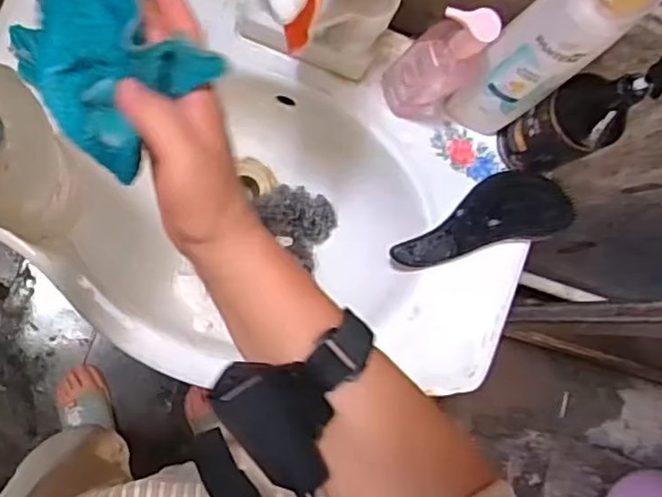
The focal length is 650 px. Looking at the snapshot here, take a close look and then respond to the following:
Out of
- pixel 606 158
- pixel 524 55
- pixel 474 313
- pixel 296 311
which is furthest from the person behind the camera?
pixel 606 158

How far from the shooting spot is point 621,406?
1.522 meters

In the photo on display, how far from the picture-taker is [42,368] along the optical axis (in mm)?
1203

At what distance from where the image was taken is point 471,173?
72.4 cm

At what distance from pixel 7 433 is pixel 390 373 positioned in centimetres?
109.3

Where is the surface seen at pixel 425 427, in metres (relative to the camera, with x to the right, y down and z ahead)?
(0.046, 0.094, 0.346)

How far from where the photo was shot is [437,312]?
0.684 metres

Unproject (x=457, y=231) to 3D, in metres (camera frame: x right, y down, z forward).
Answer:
(0.121, -0.015, 0.690)

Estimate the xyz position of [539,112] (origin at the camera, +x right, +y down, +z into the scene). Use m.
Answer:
(0.190, -0.127, 0.668)

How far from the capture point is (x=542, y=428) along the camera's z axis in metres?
1.455

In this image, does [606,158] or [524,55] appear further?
[606,158]

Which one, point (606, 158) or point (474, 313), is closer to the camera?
point (474, 313)

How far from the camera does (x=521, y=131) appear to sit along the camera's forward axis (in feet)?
2.267

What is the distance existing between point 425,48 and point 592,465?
1.216 meters

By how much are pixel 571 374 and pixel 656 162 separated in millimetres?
724

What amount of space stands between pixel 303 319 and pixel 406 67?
390 mm

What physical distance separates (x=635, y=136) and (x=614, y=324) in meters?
0.279

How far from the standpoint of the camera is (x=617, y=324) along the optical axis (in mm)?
946

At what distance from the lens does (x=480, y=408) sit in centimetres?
143.1

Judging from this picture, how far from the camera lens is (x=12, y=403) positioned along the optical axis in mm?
1177

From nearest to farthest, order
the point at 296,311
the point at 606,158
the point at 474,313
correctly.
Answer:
the point at 296,311 < the point at 474,313 < the point at 606,158

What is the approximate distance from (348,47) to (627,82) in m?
0.242
